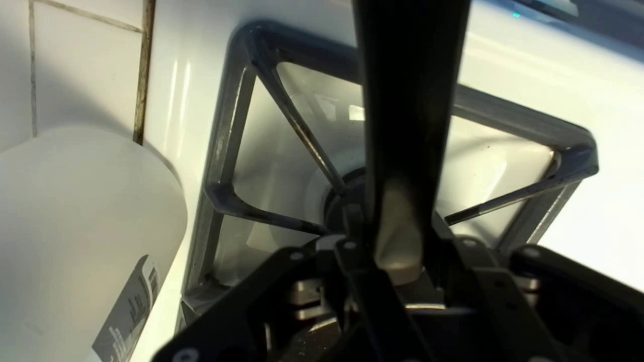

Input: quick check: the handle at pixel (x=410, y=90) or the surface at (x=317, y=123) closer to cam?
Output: handle at pixel (x=410, y=90)
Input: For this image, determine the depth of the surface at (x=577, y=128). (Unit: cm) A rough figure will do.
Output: 25
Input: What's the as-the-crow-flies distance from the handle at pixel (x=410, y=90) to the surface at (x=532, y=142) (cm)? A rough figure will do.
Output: 22
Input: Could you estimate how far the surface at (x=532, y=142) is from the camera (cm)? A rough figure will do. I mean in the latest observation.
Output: 27
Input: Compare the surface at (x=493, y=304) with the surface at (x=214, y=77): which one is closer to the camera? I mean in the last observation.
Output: surface at (x=493, y=304)
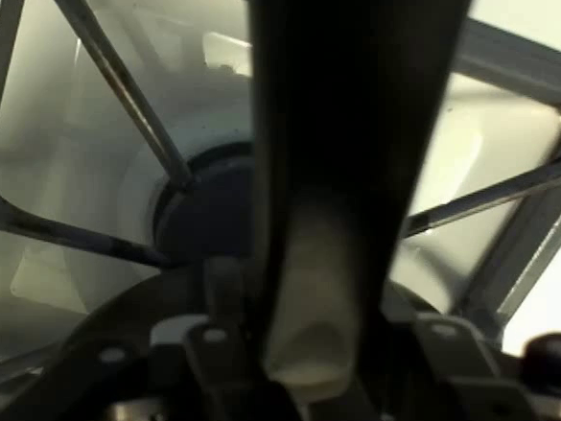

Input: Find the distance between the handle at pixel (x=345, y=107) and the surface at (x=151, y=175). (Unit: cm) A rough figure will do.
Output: 20
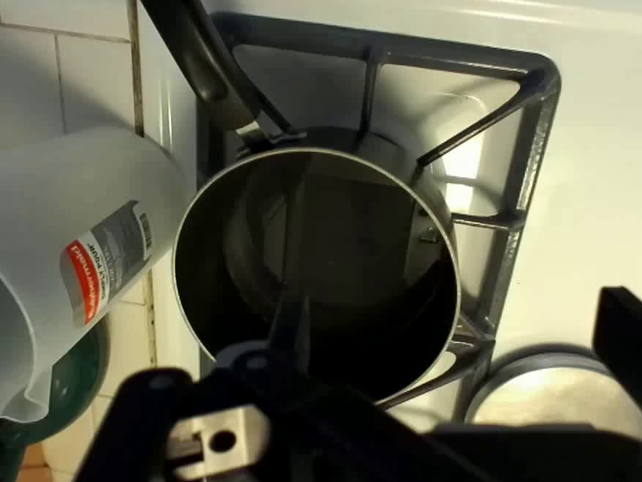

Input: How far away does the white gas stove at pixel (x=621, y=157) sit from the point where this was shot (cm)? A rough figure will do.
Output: 38
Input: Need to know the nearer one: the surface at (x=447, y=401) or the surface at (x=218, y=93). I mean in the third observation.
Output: surface at (x=218, y=93)
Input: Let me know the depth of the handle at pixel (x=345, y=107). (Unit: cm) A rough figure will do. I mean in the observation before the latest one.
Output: 10
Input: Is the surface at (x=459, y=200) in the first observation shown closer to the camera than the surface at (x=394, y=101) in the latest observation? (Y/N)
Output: Y
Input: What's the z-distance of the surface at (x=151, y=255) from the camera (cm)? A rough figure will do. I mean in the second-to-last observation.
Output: 28
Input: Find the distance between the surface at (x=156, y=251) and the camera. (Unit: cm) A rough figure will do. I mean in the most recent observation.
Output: 40
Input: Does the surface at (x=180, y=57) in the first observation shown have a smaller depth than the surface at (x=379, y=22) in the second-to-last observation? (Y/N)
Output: N
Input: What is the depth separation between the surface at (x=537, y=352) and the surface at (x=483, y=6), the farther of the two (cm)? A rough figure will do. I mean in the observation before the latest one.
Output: 15
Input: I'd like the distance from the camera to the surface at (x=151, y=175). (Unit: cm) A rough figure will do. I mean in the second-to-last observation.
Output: 29
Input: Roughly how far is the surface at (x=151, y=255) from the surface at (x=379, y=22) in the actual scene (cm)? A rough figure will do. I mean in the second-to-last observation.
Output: 20
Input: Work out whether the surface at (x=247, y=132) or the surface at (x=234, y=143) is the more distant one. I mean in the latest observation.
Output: surface at (x=234, y=143)
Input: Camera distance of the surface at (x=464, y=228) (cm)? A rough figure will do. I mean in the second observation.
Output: 34
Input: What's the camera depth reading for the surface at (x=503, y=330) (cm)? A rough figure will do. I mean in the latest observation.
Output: 45
